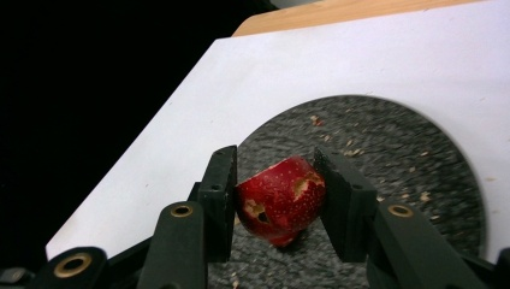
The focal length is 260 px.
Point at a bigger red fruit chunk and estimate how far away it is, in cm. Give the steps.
Pixel: (280, 195)
Edges: (244, 225), (322, 181)
Size in pixels = sqrt((322 - 244)^2 + (225 - 181)^2) = 90 px
Physical size: about 2.9 cm
Distance = focal length * physical size / size in pixels = 260 * 2.9 / 90 = 8.4 cm
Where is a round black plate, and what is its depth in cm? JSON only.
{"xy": [396, 146], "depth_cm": 18.9}
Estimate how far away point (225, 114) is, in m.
0.374
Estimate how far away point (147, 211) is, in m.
0.353
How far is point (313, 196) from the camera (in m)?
0.082
